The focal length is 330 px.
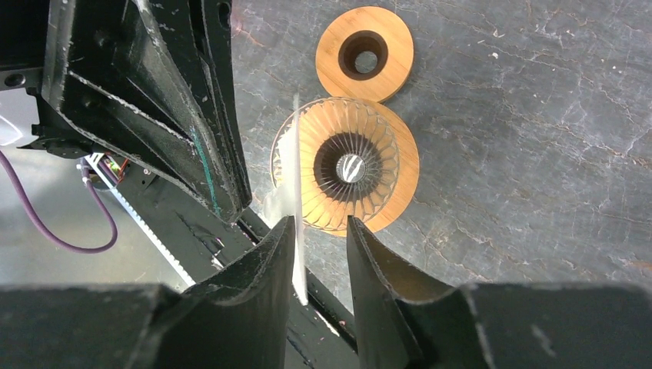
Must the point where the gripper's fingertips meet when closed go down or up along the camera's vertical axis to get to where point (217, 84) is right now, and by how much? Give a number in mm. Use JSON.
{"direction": "up", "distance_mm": 56}

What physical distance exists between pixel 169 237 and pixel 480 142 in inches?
18.10

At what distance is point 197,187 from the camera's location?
142 millimetres

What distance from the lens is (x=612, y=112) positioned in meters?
0.35

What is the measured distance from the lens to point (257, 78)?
1.542 feet

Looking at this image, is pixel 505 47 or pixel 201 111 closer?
pixel 201 111

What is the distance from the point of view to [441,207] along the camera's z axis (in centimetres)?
40.1

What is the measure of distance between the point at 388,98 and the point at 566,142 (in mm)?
204

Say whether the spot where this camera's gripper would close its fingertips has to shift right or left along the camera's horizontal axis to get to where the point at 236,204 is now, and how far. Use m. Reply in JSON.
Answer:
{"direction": "left", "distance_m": 0.035}

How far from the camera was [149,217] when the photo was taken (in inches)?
20.49

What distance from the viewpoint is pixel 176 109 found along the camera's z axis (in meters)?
0.13

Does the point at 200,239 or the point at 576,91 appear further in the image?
the point at 200,239

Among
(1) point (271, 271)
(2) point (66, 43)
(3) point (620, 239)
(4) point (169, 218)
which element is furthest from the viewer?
(4) point (169, 218)

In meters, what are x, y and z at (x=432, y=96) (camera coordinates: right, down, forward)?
(0.131, -0.108, 0.403)

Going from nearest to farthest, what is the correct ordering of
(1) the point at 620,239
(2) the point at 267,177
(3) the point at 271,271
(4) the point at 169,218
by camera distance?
(3) the point at 271,271 < (1) the point at 620,239 < (2) the point at 267,177 < (4) the point at 169,218

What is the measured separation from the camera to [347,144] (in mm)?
290

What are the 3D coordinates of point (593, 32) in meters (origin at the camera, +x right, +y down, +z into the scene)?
(0.290, -0.165, 0.355)

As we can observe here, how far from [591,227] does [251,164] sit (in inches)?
16.47

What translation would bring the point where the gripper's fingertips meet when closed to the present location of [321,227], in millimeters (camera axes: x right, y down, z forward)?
(-1, 19, 141)

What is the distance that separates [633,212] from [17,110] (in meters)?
0.68

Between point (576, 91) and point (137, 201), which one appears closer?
point (576, 91)

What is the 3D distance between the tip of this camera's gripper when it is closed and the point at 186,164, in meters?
0.06

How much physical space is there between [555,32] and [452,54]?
0.11 metres

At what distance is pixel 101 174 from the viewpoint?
0.56 metres

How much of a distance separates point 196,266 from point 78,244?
24.3cm

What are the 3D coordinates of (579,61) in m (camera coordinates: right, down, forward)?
(0.279, -0.136, 0.359)

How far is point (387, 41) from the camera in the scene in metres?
0.39
